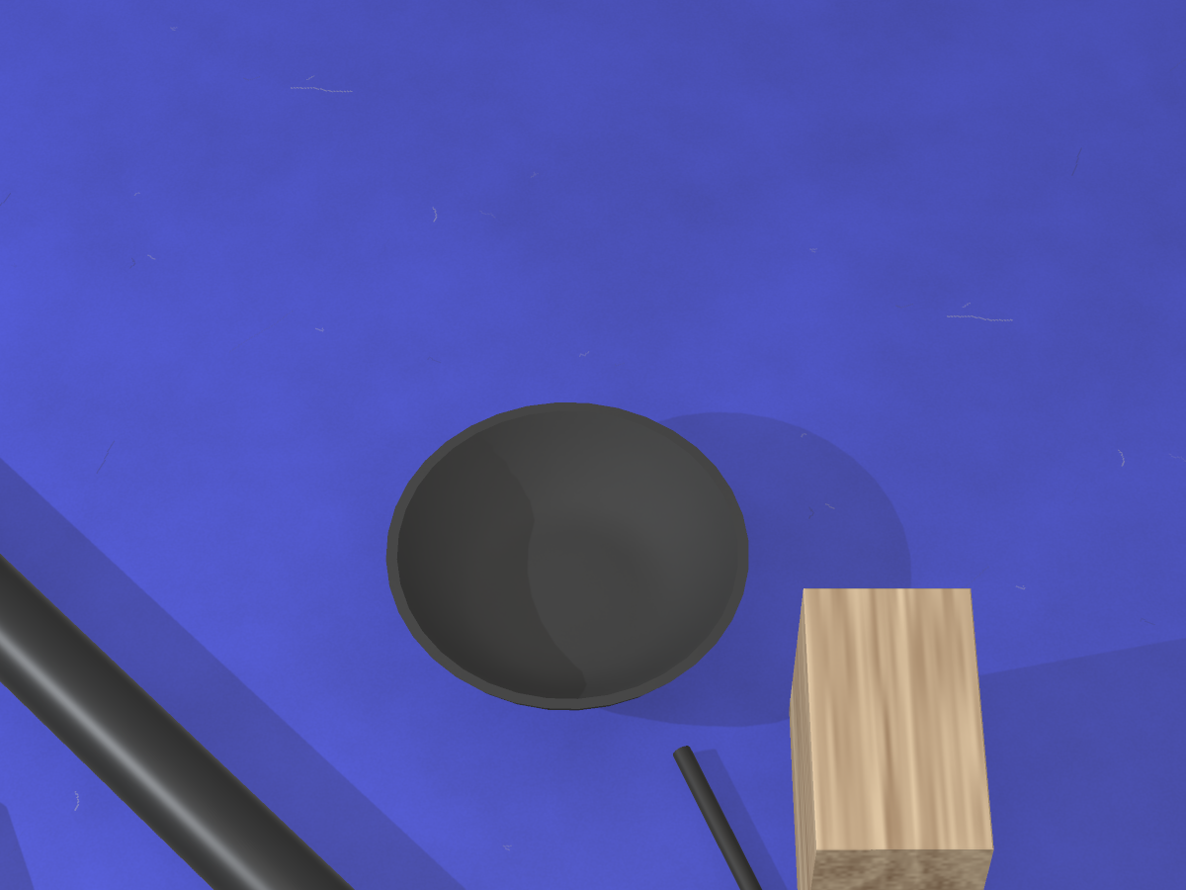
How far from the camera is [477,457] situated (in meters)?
0.824

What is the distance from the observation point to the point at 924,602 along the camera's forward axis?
0.747 metres

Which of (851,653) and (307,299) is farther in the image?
(307,299)

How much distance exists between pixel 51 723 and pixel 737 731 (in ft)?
0.598

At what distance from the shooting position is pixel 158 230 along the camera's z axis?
0.895 meters

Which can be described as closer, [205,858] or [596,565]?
[205,858]

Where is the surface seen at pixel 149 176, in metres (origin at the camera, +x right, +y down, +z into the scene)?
(-0.136, -0.082, 0.907)

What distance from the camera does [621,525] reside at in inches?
32.67

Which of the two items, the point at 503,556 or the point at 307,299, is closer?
the point at 503,556

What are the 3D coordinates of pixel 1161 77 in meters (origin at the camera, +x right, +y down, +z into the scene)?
(0.179, -0.115, 0.931)

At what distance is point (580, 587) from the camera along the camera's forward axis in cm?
81.9

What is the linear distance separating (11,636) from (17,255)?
0.151 metres

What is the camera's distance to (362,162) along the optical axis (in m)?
0.910

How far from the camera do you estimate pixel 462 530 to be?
82.3cm

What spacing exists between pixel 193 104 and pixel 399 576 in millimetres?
204

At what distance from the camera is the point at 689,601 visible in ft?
2.659

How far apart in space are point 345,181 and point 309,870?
246 millimetres
